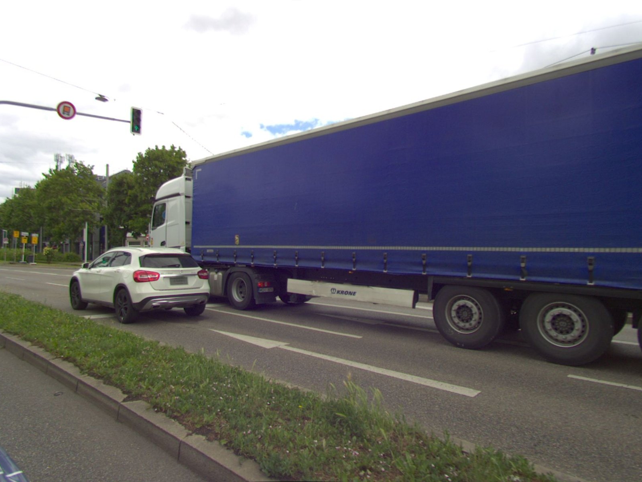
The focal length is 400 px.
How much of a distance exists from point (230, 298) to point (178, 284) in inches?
44.8

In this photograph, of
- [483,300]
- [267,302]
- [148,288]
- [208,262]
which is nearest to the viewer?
[148,288]

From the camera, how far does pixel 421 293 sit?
27.6 feet

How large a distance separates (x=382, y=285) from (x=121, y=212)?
3949 cm

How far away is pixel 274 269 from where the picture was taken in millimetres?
8984

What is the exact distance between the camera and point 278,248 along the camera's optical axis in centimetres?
900

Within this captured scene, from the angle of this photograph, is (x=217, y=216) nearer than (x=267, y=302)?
No

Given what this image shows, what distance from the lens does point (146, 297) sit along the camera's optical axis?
7121 millimetres

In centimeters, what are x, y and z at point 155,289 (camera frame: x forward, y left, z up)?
(685, 289, -82)

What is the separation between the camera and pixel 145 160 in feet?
126

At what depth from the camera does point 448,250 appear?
648cm

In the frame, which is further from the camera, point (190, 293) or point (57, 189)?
point (57, 189)

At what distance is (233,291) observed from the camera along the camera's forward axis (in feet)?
25.8

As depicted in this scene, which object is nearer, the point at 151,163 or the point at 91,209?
the point at 151,163

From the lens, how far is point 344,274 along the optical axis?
26.7 feet

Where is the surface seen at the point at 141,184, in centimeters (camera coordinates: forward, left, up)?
(3492, 1608, 489)

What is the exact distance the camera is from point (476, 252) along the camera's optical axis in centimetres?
620

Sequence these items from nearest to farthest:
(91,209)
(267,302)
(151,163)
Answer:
(267,302), (151,163), (91,209)

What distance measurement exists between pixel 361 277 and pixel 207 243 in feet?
16.2

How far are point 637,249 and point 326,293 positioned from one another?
495cm

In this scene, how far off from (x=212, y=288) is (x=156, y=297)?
1.03m

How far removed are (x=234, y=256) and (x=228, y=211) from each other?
3.79 ft

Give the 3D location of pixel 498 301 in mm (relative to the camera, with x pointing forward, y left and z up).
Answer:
(8314, -3570, -1182)
